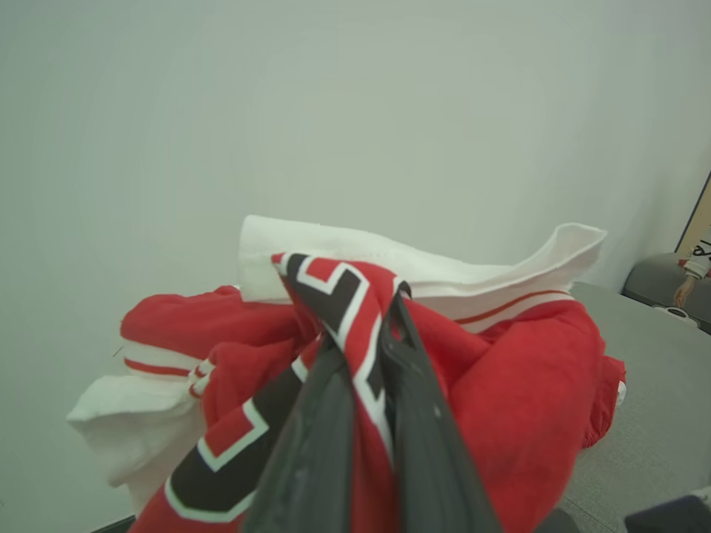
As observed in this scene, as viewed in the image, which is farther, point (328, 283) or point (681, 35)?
point (681, 35)

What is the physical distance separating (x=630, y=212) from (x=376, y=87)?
1681 mm

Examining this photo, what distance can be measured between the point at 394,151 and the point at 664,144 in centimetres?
174.8

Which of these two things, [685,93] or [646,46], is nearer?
[646,46]

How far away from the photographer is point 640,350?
814 millimetres

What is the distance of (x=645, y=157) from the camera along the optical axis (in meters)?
1.494

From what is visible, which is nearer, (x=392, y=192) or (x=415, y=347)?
(x=415, y=347)

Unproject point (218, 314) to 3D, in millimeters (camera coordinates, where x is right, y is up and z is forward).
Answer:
(-52, -18, 136)

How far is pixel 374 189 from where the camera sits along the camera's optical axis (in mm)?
628

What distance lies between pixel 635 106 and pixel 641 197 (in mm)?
675

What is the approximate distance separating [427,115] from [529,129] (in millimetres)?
352

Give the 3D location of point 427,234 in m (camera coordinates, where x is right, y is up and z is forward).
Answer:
(0.155, 0.068, 0.754)

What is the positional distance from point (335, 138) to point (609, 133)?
3.563 feet

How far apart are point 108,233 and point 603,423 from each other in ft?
2.190

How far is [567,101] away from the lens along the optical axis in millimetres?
897

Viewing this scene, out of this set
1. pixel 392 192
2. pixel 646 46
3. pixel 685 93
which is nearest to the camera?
pixel 392 192

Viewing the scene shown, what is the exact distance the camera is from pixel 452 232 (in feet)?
2.632

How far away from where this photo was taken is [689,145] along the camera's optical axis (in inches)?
74.70

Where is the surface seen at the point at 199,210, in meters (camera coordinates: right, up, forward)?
(-0.196, 0.071, 0.462)

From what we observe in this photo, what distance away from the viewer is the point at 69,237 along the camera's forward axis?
1.271 ft

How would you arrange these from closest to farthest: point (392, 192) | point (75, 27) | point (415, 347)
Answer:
1. point (415, 347)
2. point (75, 27)
3. point (392, 192)

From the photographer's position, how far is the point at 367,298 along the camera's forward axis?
0.279ft

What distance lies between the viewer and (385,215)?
2.186ft
